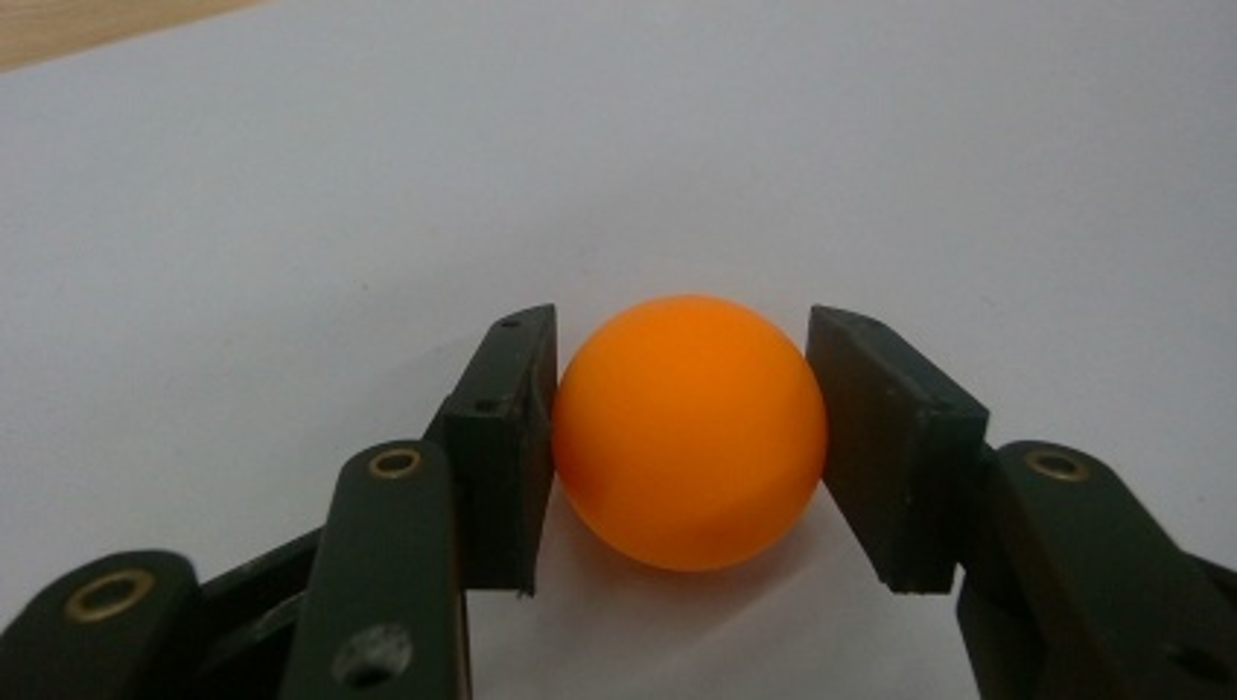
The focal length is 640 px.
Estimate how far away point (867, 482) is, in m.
0.082
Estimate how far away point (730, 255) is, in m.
0.144
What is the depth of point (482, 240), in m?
0.143
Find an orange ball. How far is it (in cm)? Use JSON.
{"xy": [689, 433], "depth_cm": 8.0}
